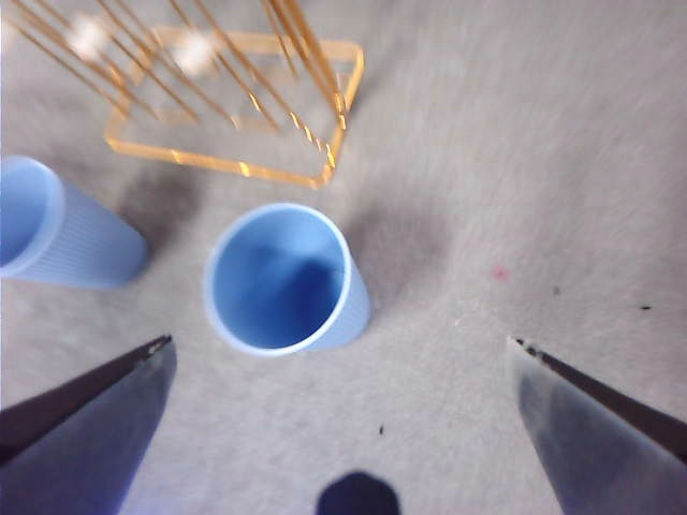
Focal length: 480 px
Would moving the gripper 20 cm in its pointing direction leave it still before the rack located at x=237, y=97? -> yes
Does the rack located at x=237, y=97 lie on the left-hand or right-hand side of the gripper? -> Confirmed: left.
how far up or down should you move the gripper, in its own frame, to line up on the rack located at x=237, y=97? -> The gripper should go 4.8 cm up.
